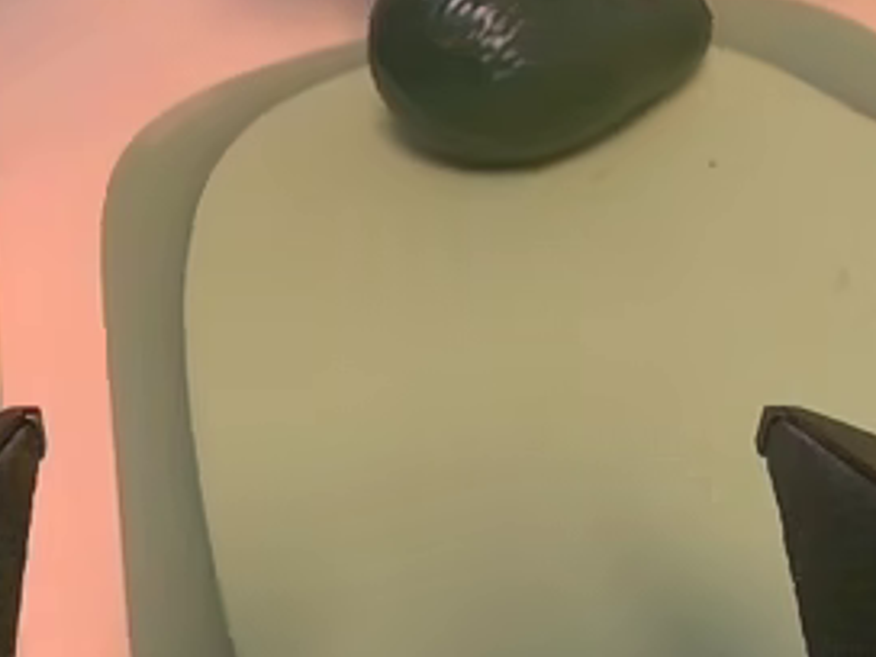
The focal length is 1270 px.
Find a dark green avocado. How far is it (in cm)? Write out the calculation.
Pixel: (523, 33)
Edges: (368, 43), (710, 43)
Size in the image = 710 − 368 = 342 px
True size ≈ 8.5 cm
Distance = focal length × true size / size in the image = 1270 × 8.5 / 342 = 31.6 cm
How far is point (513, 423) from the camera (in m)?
0.254
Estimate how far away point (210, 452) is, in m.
0.261
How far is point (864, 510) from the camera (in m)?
0.107
